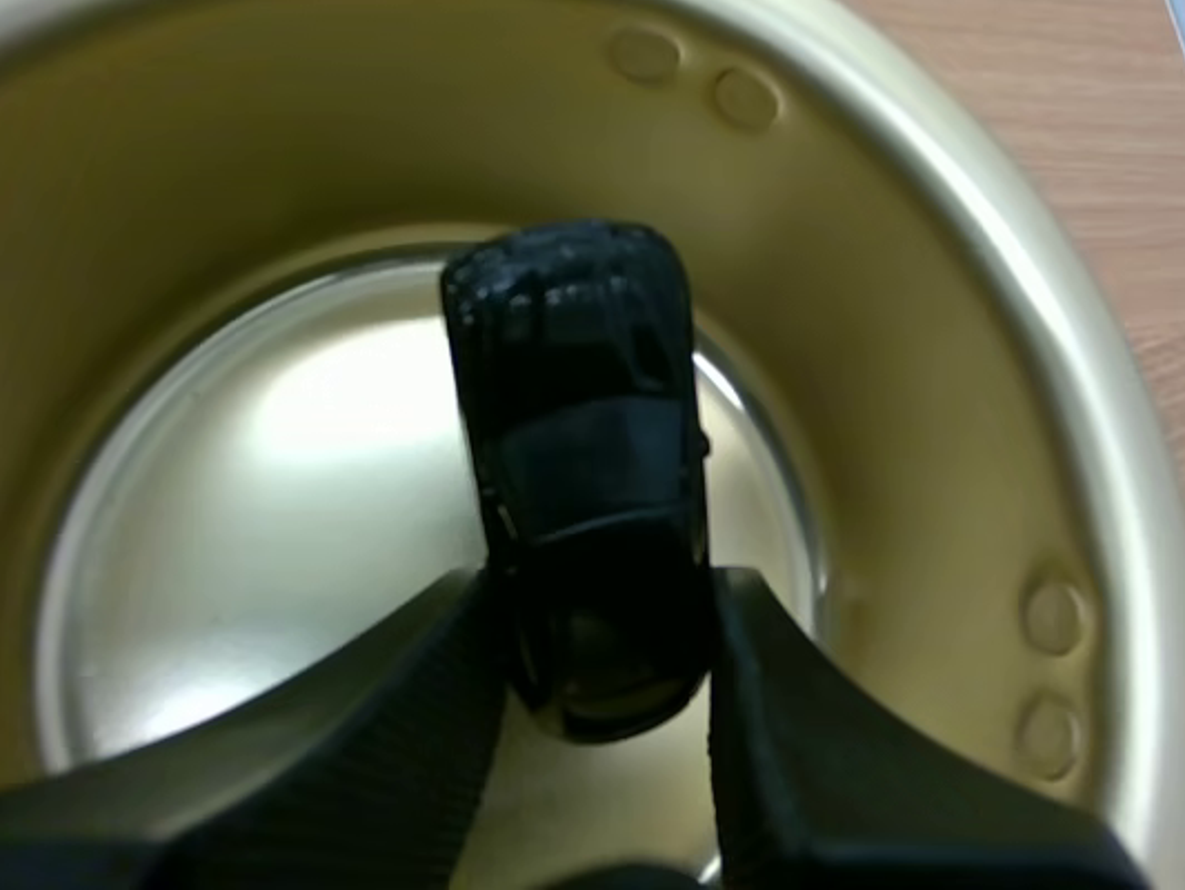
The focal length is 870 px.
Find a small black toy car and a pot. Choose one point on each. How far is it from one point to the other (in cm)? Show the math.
Small black toy car: at (590, 455), depth ≈ 9.6 cm
Pot: at (921, 290), depth ≈ 12.0 cm
Offset across the image ≈ 4.8 cm
Depth offset = 12.0 - 9.6 = 2.4 cm
Total distance = √(offset across the image² + depth offset²) = √(4.8² + 2.4²) = 5.4 cm
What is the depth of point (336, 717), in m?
0.072
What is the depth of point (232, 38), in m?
0.102
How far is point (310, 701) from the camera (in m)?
0.075
